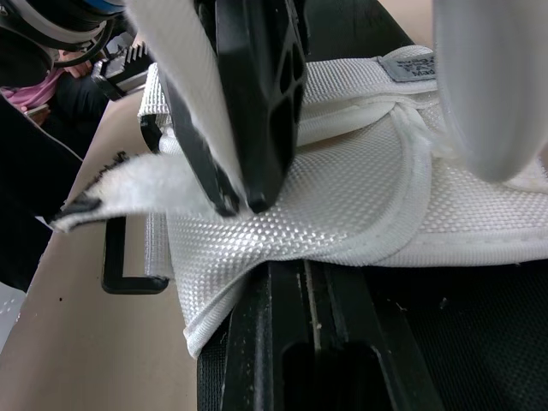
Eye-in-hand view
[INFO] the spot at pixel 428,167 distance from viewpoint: 0.079 m
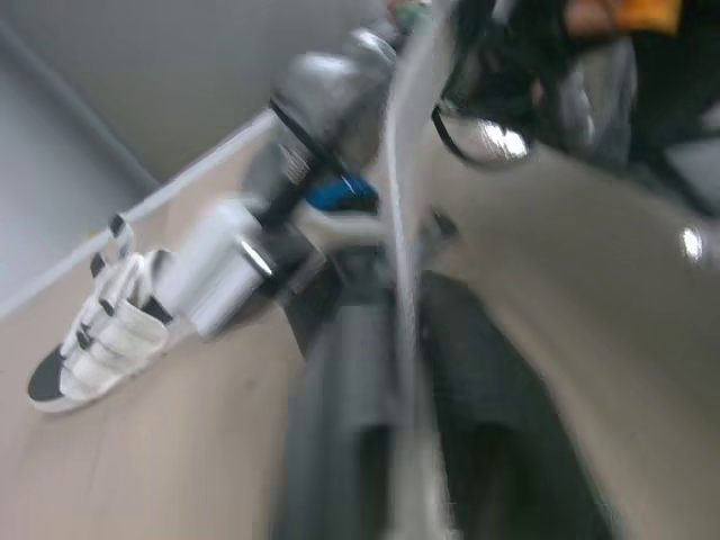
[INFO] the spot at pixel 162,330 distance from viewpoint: 0.346 m
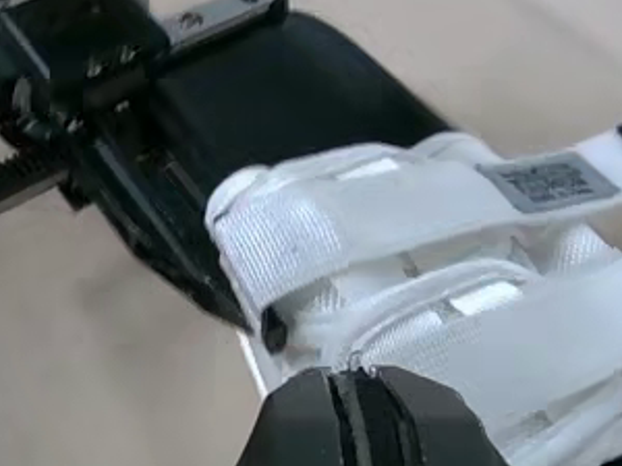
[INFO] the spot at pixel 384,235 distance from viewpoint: 0.165 m
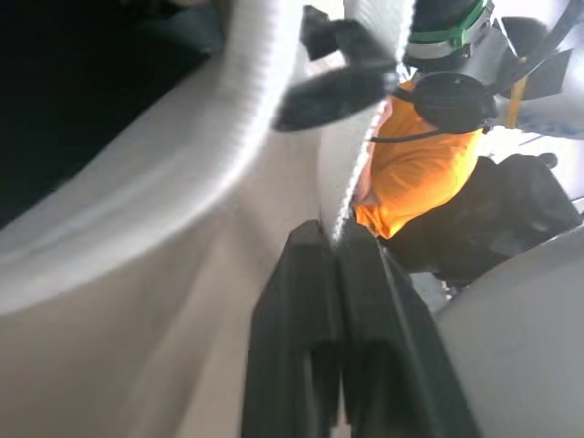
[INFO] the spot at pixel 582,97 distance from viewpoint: 0.239 m
